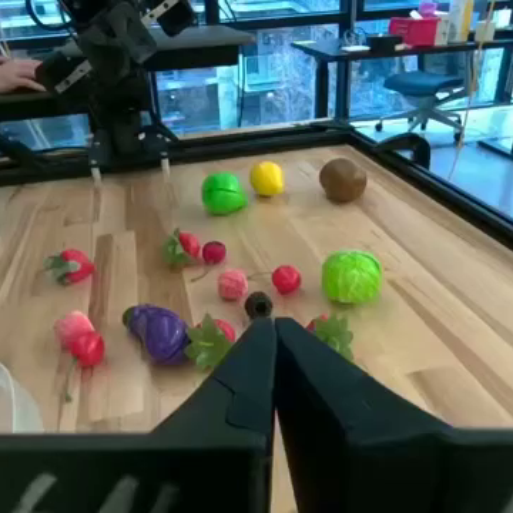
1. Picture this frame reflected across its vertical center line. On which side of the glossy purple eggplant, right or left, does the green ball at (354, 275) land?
left
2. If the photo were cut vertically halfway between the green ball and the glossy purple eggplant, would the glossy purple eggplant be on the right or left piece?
left
